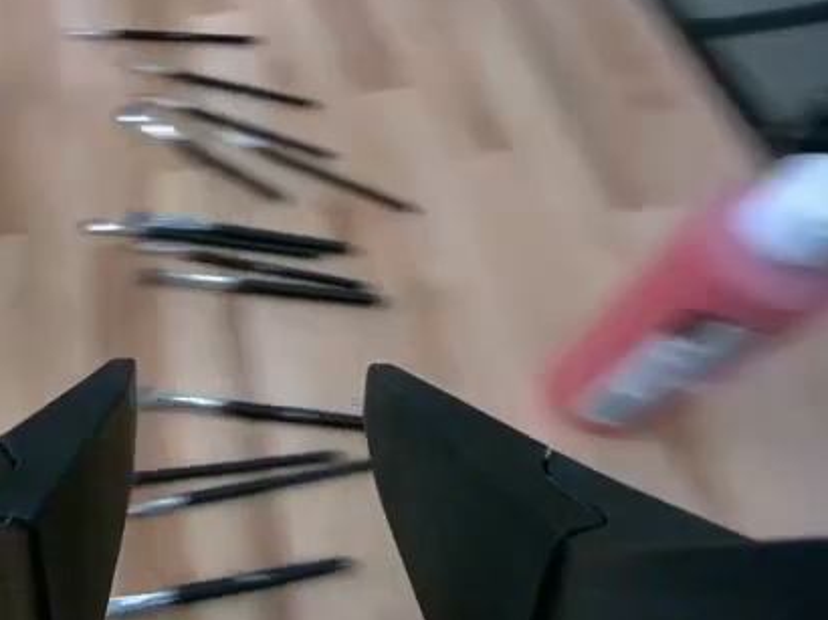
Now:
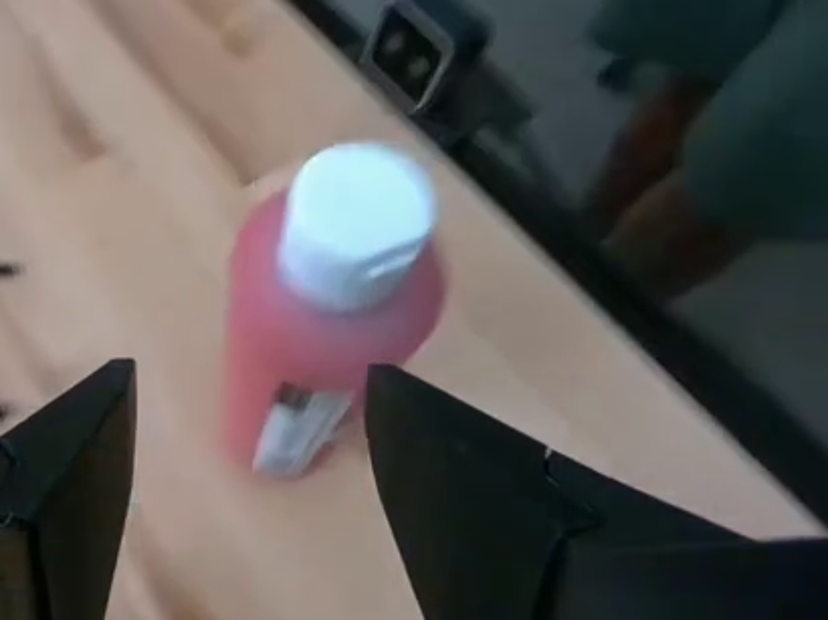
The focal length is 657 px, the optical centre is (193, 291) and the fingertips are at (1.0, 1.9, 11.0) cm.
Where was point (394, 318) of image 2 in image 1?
[818, 283]
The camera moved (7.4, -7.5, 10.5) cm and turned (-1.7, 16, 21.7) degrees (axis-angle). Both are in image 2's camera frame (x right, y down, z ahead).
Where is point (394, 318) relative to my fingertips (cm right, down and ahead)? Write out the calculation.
Match in image 1: (818, 283)
Lens distortion: small
Corrected for the turn = (818, 283) rotated by (1.7, -16, -21.7) degrees = (502, 107)
Disparity in y = 107 - 318 = -211 px
Pixels from centre = 107 - 291 = -184 px
Depth = (focal length * move down - pixels from centre * move ahead) / disparity = (657 * (-7.5) - (-184) * 10.5) / (-211) = (-4927.5 - (-1932)) / (-211) = -2995.5 / (-211) = 14.2 cm
Right of the camera = (x - centre x) * depth / focal length = (394 - 193) * 14.2 / 657 = 4.3 cm
Down from the camera = (y - centre y) * depth / focal length = (318 - 291) * 14.2 / 657 = 0.6 cm
Offset = (right, down, depth) - fingertips = (4.3, 0.6, 14.2) - (1.0, 1.9, 11.0) = (3.3, -1.3, 3.2) cm
Would closing now pinch that exact spot? no
